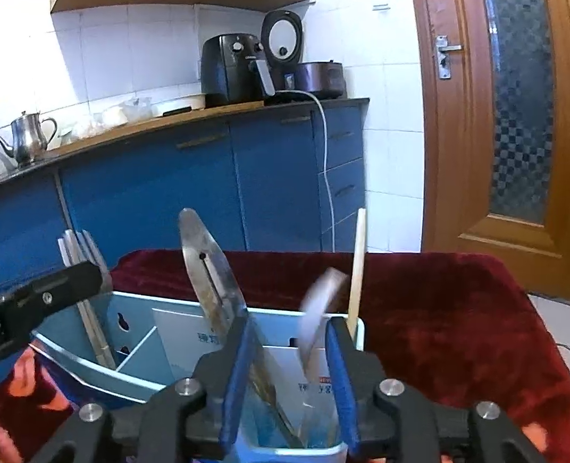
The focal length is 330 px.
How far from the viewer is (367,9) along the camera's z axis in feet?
3.798

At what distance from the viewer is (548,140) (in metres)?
0.896

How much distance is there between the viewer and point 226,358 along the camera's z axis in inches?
3.69

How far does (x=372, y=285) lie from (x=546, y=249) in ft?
3.859

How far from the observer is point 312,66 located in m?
1.195

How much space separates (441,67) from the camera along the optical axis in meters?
1.060

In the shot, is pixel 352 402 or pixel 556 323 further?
pixel 556 323

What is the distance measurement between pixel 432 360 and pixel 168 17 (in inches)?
56.62

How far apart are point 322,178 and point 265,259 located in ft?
2.720

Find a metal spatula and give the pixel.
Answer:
(209,271)

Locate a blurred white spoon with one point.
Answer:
(319,305)

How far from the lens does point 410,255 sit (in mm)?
415

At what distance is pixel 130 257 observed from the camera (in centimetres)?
49.8

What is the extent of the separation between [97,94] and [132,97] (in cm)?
14.8

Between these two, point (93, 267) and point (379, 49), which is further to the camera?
point (379, 49)

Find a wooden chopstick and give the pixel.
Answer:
(359,268)

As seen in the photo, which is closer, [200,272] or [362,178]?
[200,272]

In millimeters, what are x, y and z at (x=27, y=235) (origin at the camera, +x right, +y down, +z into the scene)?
(-503, 3, 493)

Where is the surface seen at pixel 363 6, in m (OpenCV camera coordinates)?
(0.344, -0.996, 1.157)

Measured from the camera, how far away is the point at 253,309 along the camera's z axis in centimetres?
16.9
